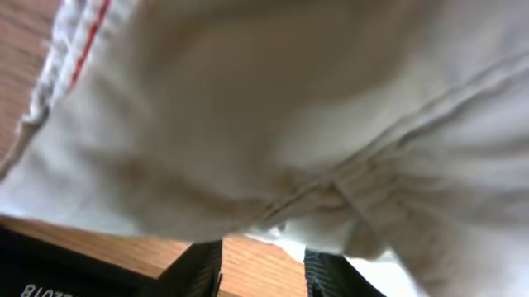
**Question:** Vertically, in the tool's frame, how far is it from the tool tip's line to the pale cloth @ <307, 122>? I need it in meters.
**Answer:** Up 0.049 m.

**Question:** Looking at the image, is the pale cloth @ <307, 122> situated on the gripper's left or right?
**Answer:** Right.

